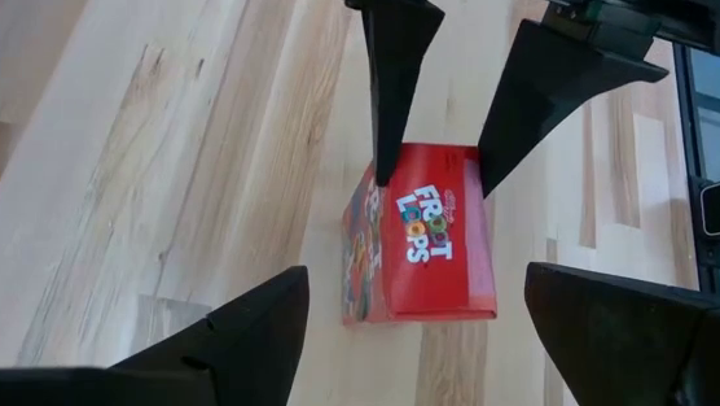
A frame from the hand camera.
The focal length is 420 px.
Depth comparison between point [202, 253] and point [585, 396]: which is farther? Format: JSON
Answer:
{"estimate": "point [202, 253]"}
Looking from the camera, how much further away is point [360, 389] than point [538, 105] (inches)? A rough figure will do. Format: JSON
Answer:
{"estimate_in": 4}
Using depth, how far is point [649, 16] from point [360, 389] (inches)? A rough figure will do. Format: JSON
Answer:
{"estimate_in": 9}
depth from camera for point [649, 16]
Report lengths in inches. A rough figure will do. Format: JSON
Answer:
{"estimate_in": 5}
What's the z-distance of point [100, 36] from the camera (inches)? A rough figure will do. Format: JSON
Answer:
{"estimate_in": 11}
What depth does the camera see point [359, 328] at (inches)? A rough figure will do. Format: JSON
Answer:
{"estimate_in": 10}
